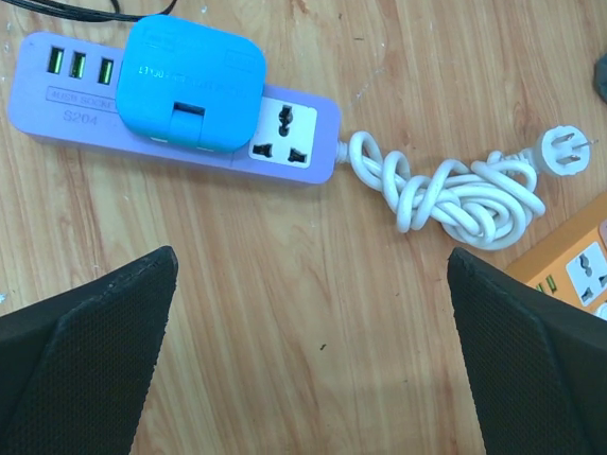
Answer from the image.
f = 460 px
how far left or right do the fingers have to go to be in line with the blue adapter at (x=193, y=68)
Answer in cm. Roughly 5.8 cm to the left.
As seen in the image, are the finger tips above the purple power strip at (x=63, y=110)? No.
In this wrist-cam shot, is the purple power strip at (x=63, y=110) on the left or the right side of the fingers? Left, as far as I can tell.
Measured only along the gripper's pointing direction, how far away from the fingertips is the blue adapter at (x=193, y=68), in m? It's 0.104 m.
